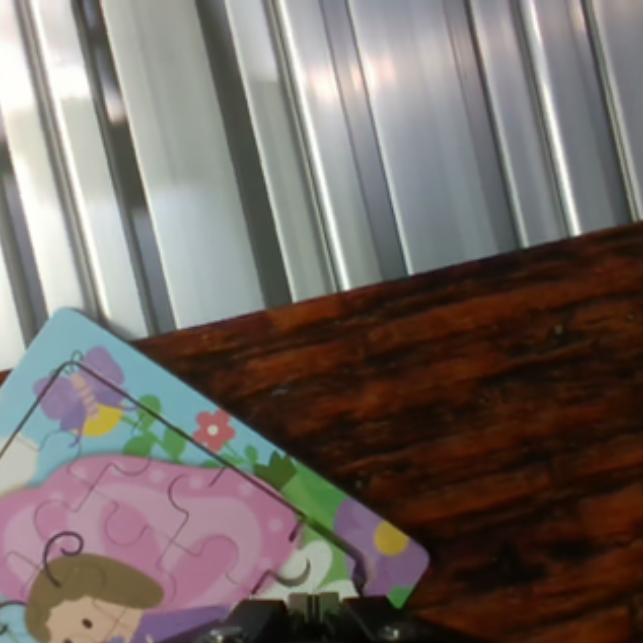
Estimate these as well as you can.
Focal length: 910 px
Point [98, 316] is 0.0 cm above the table.
